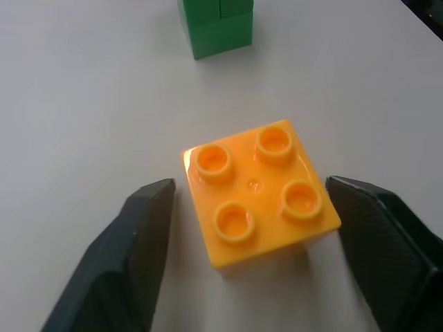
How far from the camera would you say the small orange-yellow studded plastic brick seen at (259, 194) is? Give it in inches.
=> 3.0 inches
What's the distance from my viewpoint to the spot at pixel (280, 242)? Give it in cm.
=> 7.2 centimeters
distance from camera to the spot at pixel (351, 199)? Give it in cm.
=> 8.3 centimeters
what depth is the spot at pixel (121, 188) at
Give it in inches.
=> 4.1 inches
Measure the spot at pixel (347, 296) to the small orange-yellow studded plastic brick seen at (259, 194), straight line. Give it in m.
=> 0.044 meters
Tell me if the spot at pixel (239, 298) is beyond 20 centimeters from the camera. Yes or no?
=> No
